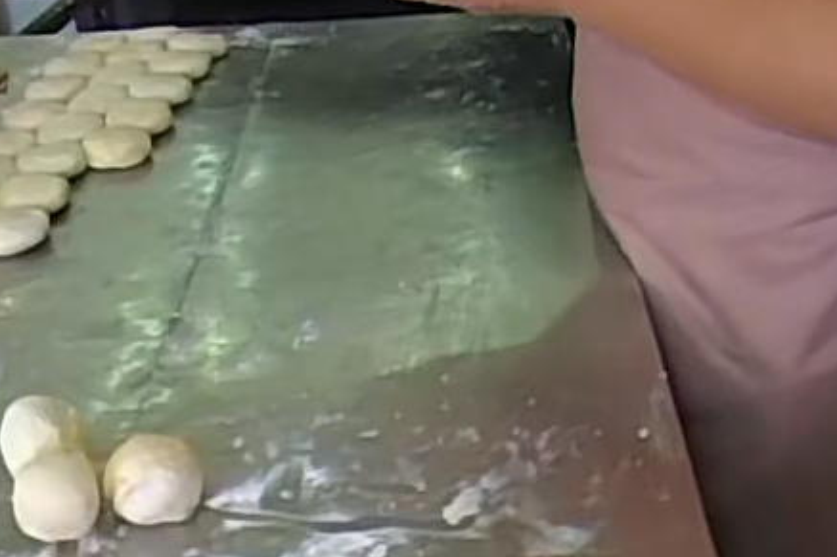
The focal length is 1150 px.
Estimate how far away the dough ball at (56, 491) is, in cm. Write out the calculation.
Edge pixels: (55, 450), (55, 544)
True span ≈ 4.6 cm
Apparent span = 544 - 450 = 94 px
Distance from the camera = focal length · true span / apparent span = 1150 · 4.6 / 94 = 56.3 cm
